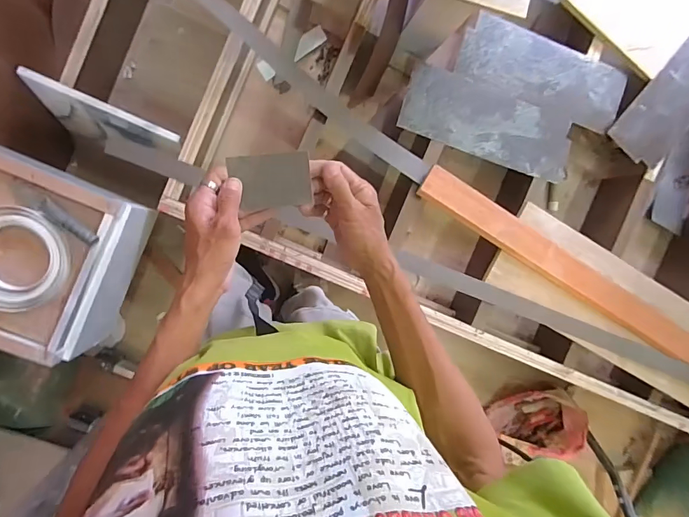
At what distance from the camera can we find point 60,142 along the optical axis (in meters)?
1.190

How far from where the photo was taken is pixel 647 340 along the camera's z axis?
1174mm

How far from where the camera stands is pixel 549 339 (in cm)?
118.0

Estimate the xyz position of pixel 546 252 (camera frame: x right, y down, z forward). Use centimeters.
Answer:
(51.7, -1.6, 106.3)

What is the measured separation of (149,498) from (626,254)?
133.7 centimetres

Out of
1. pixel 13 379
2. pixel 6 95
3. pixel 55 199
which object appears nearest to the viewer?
pixel 55 199

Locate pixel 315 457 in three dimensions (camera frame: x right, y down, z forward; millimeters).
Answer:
(-19, 126, 255)

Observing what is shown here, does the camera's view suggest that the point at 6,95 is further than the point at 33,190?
Yes

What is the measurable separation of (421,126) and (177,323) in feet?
2.686

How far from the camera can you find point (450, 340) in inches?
56.16

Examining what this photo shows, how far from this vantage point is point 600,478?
1.522 meters

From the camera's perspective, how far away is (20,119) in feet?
3.078

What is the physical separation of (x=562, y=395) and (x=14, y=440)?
2088mm

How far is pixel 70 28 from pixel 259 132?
0.527 meters

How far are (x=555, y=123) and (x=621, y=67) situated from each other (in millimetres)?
228

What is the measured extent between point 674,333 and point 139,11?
5.927 feet

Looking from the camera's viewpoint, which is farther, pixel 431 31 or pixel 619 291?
pixel 619 291

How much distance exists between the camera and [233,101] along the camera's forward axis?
3.358 feet

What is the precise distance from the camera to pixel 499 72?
3.397 ft

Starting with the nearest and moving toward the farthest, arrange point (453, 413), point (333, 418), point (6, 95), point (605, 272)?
point (333, 418)
point (453, 413)
point (6, 95)
point (605, 272)

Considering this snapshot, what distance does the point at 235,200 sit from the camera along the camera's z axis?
41.0 cm

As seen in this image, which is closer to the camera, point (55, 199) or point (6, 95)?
point (55, 199)

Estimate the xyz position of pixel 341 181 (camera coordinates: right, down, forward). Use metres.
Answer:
(-0.004, -0.084, 0.439)
